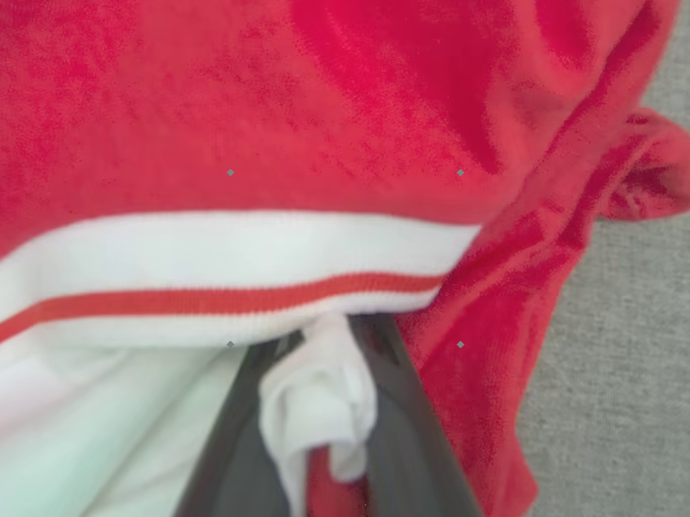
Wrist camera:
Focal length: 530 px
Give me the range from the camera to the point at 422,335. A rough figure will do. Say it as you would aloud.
eleven centimetres
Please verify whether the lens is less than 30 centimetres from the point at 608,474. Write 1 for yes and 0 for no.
1
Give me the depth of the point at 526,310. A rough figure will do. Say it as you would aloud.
eleven centimetres
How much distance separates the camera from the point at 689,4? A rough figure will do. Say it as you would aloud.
thirteen centimetres
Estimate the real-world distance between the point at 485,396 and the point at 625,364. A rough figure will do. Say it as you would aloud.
three centimetres
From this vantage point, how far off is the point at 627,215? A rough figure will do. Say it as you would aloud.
twelve centimetres
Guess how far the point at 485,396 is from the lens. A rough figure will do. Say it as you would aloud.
eleven centimetres
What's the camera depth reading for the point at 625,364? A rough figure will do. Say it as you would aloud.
twelve centimetres
